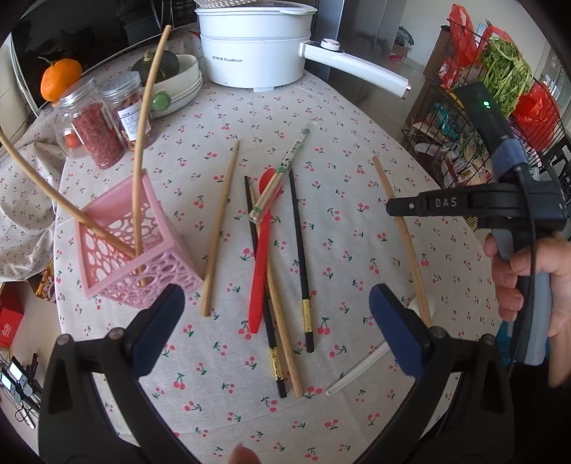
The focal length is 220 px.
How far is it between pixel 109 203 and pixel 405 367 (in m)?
0.21

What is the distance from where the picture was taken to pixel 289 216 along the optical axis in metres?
0.25

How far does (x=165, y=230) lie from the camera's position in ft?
0.40

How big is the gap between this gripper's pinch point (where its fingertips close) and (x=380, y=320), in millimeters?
66

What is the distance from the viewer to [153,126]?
285 mm

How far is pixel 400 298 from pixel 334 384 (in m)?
0.12

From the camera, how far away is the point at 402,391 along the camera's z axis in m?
0.15

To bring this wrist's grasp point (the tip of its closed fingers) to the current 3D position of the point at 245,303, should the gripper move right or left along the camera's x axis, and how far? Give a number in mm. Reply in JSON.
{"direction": "left", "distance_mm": 29}

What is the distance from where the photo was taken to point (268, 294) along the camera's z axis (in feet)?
0.67

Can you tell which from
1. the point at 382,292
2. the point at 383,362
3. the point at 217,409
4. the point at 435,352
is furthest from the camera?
the point at 383,362

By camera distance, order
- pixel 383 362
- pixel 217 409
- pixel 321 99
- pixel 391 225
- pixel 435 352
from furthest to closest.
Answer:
pixel 321 99
pixel 391 225
pixel 383 362
pixel 217 409
pixel 435 352

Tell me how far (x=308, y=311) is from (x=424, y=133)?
53.9 cm

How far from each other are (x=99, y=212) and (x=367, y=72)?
16.57 inches

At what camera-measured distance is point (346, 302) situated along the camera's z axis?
0.20m

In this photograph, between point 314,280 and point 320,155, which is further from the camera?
point 320,155

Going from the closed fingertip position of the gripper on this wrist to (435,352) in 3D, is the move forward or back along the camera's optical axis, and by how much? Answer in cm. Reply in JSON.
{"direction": "back", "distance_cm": 7.9}

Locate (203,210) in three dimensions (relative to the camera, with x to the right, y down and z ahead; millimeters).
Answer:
(-83, -16, 245)

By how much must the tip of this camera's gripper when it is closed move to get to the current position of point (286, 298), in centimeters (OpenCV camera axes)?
(1.0, 3.7, 7.2)

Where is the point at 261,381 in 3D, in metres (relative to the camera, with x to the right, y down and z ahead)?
(-0.013, 0.143, 0.163)

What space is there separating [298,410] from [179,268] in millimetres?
168

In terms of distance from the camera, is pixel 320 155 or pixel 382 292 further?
pixel 320 155

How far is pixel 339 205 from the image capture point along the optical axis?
0.851ft

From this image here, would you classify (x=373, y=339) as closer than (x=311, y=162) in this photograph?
Yes

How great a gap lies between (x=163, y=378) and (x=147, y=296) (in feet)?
0.30

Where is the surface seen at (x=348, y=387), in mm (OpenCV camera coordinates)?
(70, 157, 159)

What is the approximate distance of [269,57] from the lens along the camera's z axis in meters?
0.30

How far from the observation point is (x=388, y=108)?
0.97m
